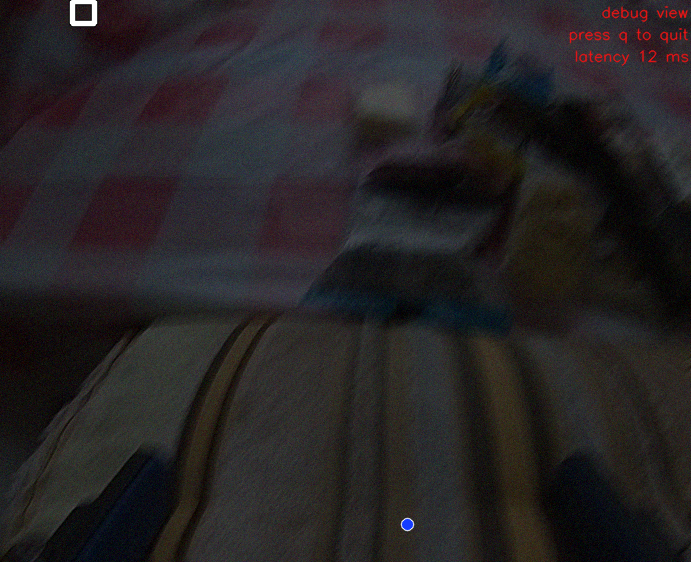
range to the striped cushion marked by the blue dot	95 mm
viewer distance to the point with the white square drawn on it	304 mm
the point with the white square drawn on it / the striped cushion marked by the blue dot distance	436 mm
